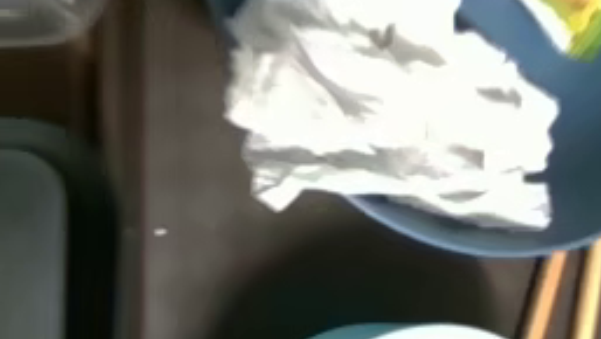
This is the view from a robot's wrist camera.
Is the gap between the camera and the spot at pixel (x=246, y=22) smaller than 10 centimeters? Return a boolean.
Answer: false
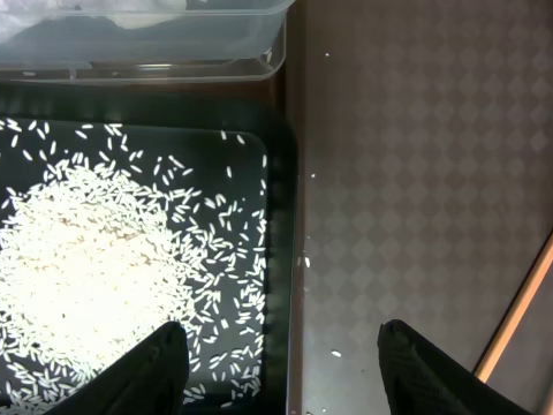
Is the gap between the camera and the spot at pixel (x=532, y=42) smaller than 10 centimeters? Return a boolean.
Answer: false
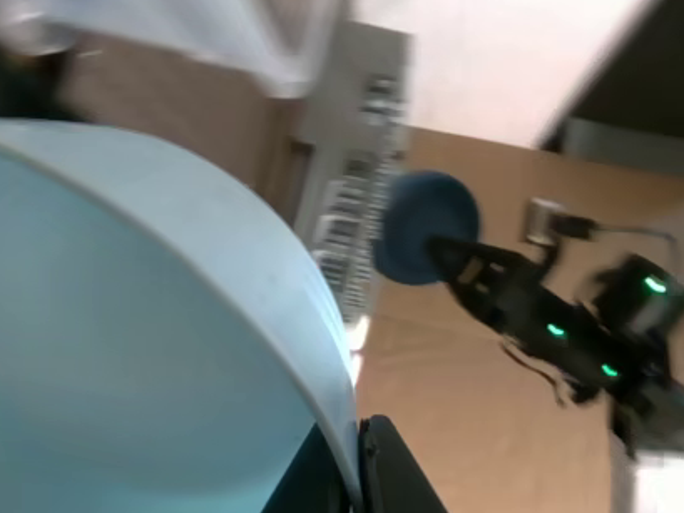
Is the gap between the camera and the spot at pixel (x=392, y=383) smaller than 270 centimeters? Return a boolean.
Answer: true
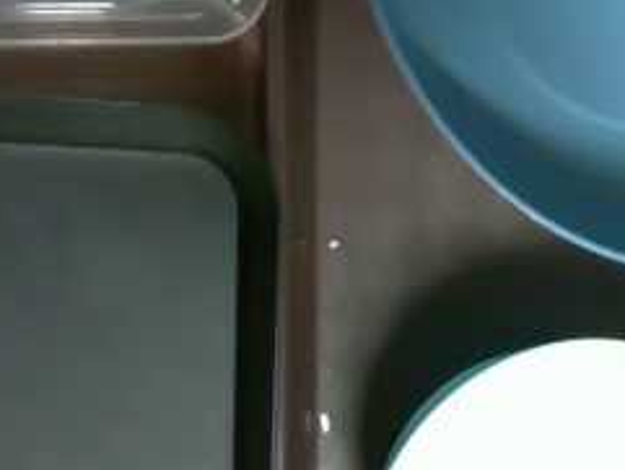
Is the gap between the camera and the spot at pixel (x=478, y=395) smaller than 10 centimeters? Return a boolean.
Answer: false
